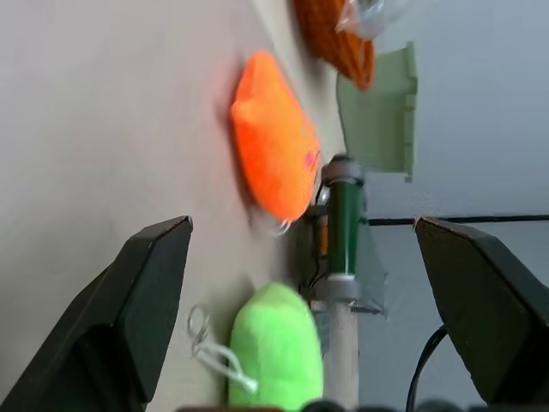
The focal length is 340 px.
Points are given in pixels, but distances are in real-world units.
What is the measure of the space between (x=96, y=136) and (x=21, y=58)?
3.0cm

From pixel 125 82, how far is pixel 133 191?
0.141 ft

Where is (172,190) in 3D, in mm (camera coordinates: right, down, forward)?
(-46, -7, 154)

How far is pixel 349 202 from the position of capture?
28.1cm

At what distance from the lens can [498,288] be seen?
6.6 centimetres

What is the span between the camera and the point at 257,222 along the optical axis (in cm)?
24.3

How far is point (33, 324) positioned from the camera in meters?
0.096

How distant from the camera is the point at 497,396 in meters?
0.067

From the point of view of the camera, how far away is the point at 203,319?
0.552 feet

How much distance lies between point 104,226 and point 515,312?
11.9 cm

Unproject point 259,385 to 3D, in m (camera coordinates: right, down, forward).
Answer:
(-0.008, 0.089, 0.168)

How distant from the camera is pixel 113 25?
127mm

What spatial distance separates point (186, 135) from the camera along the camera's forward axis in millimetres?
166

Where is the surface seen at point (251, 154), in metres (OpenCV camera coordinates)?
(-0.014, -0.032, 0.204)

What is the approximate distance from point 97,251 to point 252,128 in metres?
0.112

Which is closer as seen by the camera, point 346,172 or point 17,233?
point 17,233

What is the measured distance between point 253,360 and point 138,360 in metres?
0.117

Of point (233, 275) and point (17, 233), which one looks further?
point (233, 275)

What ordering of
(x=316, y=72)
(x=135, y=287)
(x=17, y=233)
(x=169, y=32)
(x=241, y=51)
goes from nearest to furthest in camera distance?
(x=135, y=287)
(x=17, y=233)
(x=169, y=32)
(x=241, y=51)
(x=316, y=72)

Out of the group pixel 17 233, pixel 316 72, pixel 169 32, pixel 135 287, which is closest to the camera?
pixel 135 287

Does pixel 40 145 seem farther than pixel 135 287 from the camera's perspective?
Yes

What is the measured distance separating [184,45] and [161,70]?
0.090 feet

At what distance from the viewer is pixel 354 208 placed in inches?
11.10
